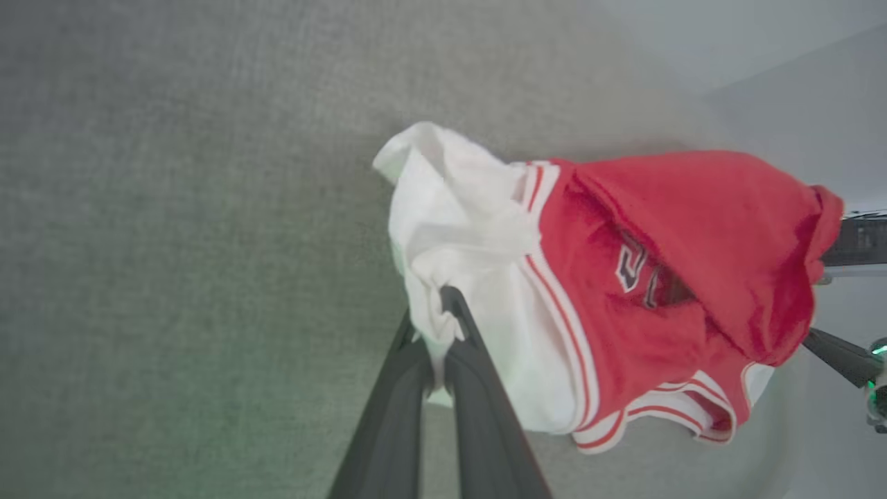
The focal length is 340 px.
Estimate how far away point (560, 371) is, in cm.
13.6
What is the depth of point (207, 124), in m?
0.109
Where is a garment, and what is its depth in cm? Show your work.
Position in the image: (633, 265)
Edges: (583, 451), (610, 161)
Span in pixels = sqrt((610 - 583)^2 + (451 - 161)^2) = 291 px
Real span ≈ 16.1 cm
Depth = focal length * real span / span in pixels = 340 * 16.1 / 291 = 18.8 cm
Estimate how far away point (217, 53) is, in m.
0.113
